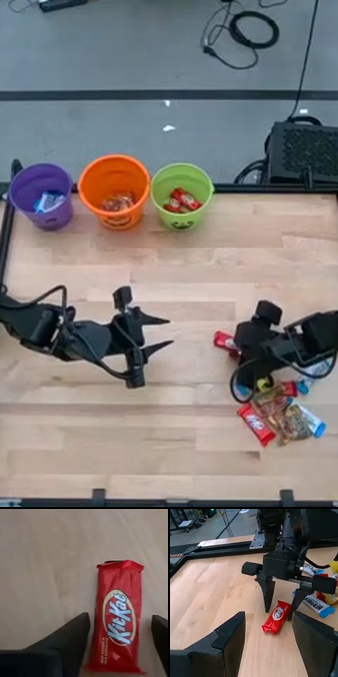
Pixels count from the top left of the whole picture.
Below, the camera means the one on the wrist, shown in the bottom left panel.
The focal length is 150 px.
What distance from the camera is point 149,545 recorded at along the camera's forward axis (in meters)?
0.122

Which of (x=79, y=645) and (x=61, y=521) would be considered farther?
(x=61, y=521)

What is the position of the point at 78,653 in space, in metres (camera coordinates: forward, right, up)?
(0.081, -0.003, -0.032)

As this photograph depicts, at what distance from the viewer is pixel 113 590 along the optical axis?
0.323ft

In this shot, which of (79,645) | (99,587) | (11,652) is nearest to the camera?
(11,652)

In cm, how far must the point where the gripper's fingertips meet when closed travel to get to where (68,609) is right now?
3.9

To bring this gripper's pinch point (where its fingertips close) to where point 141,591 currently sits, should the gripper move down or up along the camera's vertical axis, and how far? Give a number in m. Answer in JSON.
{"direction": "up", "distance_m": 0.020}

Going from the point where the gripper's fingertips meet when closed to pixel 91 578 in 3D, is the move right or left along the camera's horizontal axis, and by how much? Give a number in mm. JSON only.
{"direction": "left", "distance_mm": 22}

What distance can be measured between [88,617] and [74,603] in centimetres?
1.5

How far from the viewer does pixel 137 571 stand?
0.103 meters

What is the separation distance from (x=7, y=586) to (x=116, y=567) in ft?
0.266

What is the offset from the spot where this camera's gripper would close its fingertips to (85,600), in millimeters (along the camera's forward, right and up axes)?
(6, -26, 13)

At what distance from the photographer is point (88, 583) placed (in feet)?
0.381

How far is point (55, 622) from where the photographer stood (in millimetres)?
109

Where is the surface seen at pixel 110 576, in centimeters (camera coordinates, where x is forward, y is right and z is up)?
(10.2, 1.9, 1.2)

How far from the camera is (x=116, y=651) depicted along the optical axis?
89mm

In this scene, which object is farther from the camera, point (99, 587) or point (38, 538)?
point (38, 538)

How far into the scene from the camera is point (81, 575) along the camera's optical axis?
118 millimetres

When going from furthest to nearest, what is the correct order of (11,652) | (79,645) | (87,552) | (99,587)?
(87,552) → (99,587) → (79,645) → (11,652)

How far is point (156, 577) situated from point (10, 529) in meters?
0.126

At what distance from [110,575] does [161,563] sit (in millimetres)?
49

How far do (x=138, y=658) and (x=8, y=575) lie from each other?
0.366 feet

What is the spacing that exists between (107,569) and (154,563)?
0.146ft

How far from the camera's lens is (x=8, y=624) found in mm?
111

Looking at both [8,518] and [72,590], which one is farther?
[8,518]

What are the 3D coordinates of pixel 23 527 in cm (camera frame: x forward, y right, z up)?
(13.6, -5.0, 5.5)

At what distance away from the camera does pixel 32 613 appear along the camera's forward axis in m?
0.112
